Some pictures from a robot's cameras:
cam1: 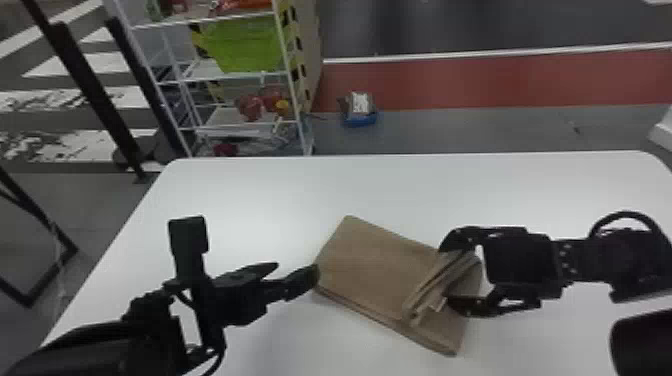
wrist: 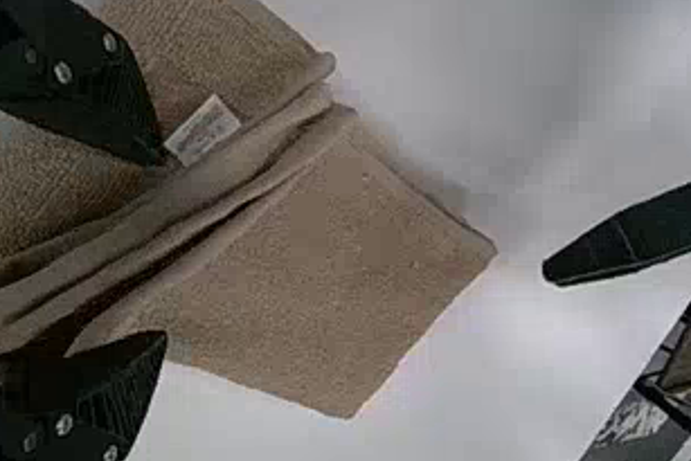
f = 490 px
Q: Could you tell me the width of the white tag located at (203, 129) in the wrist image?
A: 17 mm
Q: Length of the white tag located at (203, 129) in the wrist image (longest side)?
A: 35 mm
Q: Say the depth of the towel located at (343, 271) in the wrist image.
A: 313 mm
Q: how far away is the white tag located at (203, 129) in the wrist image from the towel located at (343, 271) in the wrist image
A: 125 mm
